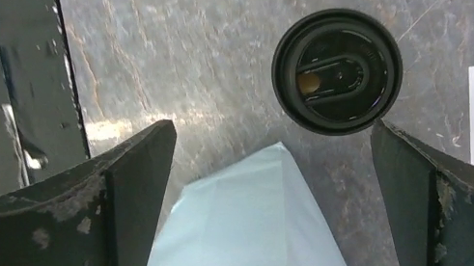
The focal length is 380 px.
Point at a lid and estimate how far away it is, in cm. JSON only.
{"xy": [338, 72], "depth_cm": 25.0}
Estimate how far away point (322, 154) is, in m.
0.384
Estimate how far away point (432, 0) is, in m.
0.364
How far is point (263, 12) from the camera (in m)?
0.361
